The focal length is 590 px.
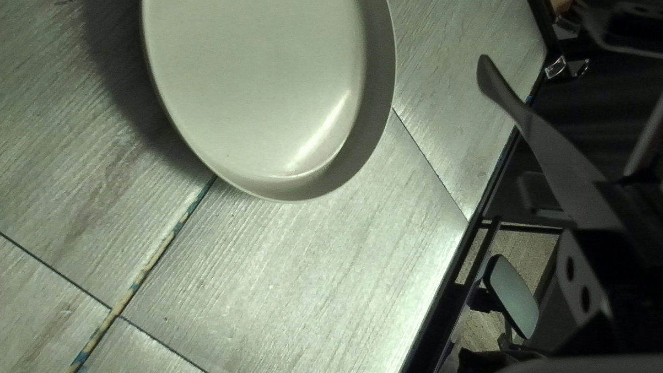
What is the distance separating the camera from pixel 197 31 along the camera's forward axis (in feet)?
1.470

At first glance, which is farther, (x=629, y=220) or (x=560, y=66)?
(x=560, y=66)

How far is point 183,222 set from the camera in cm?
44.5

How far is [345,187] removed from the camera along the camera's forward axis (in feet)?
1.842

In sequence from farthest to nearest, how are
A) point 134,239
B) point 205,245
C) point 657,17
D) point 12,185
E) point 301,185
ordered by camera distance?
point 301,185, point 205,245, point 134,239, point 12,185, point 657,17

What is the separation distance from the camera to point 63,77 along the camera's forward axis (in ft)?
1.273

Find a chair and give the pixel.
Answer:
(512, 295)

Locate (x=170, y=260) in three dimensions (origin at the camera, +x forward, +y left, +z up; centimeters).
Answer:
(43.6, 11.5, -5.4)

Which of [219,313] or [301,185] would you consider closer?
[219,313]

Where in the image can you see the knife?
(545, 142)

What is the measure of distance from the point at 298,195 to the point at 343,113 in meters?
0.100

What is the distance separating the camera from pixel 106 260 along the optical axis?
1.325 ft

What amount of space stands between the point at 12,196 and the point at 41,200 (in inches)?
0.60

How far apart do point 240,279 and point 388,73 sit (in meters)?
0.238

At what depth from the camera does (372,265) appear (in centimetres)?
58.7

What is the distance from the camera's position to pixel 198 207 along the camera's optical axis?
1.486 feet

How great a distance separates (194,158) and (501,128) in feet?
1.463

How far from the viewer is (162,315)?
432mm

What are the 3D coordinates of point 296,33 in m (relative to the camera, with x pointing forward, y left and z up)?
(0.516, 0.028, 0.128)
